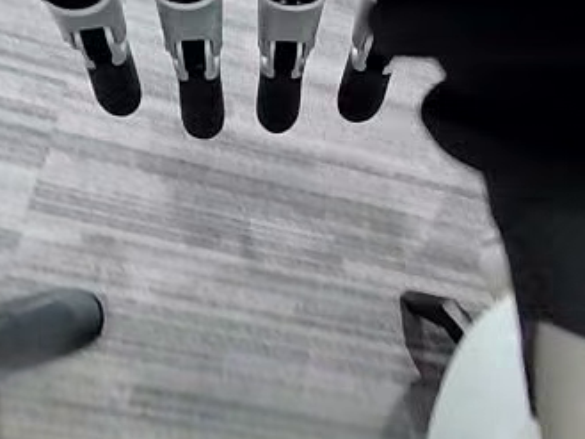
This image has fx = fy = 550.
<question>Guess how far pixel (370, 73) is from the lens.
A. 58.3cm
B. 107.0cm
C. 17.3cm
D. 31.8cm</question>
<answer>C.</answer>
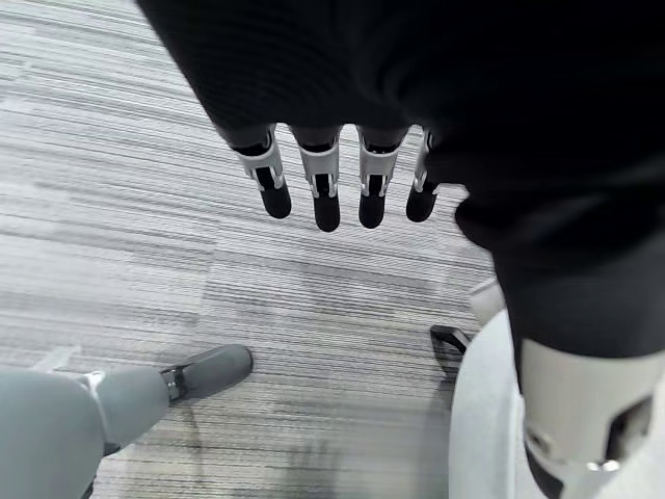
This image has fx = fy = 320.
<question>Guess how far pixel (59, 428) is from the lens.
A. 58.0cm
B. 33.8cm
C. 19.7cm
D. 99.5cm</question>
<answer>C.</answer>
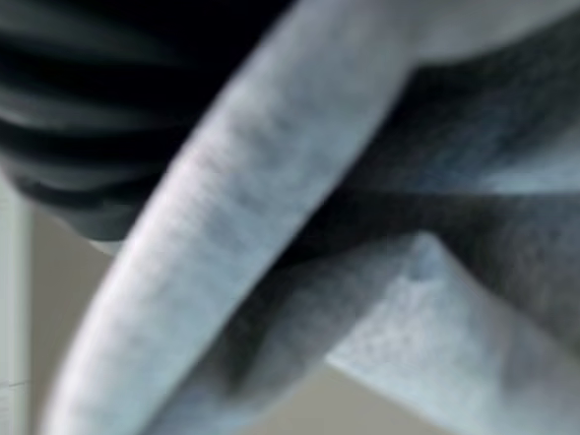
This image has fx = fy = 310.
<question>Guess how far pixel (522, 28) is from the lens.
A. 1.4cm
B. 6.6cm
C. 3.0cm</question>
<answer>B.</answer>
